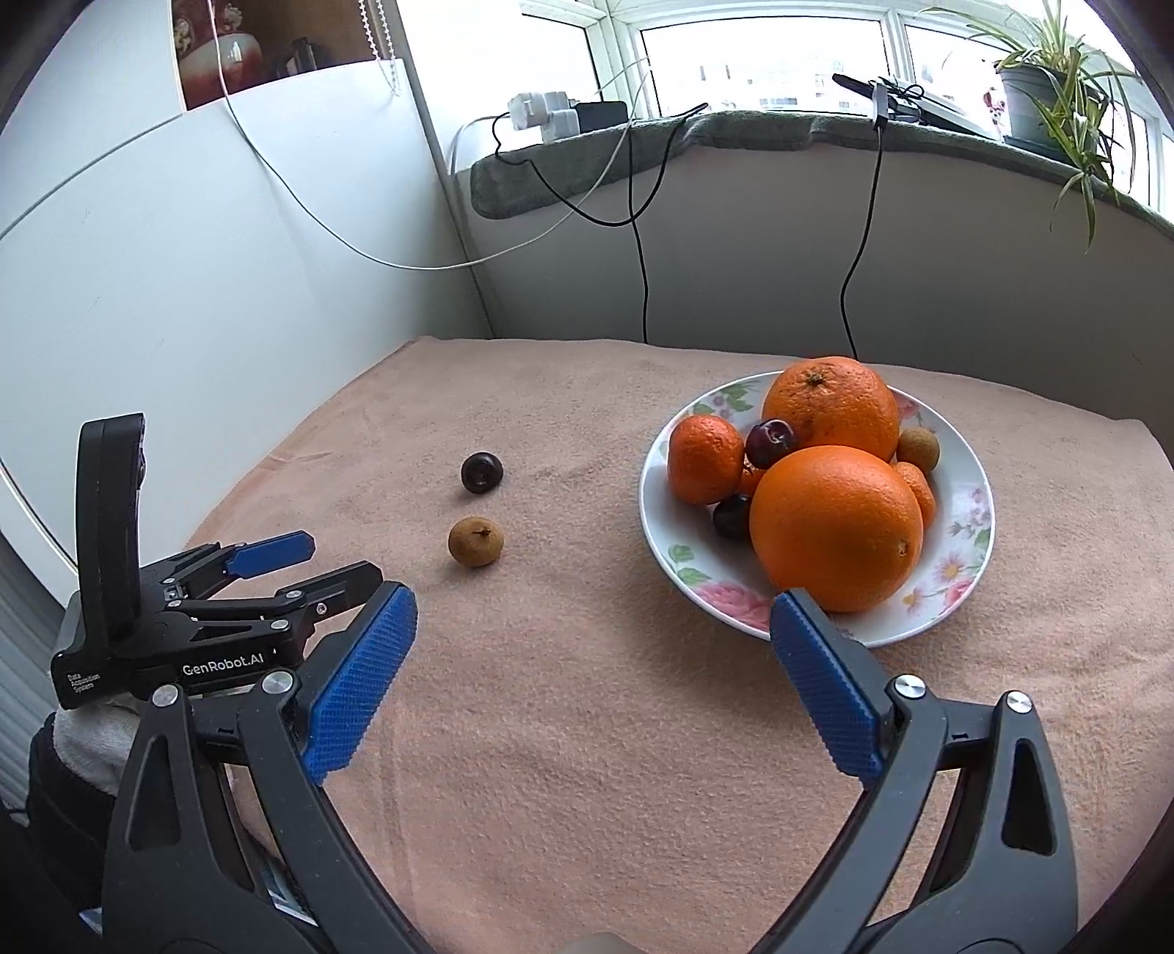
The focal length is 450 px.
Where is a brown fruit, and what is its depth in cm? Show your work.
Location: (475, 538)
Endpoints: (450, 533), (501, 550)
Apparent size = sqrt((501 - 450)^2 + (550 - 533)^2) = 54 px
Actual size ≈ 2.9 cm
Distance = focal length * actual size / apparent size = 450 * 2.9 / 54 = 24.2 cm
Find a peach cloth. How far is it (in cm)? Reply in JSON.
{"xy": [577, 756], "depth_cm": 14.8}
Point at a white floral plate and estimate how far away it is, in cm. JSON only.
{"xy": [719, 574], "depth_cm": 18.0}
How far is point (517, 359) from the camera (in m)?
0.414
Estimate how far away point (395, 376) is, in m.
0.460
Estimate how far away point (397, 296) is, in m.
0.502
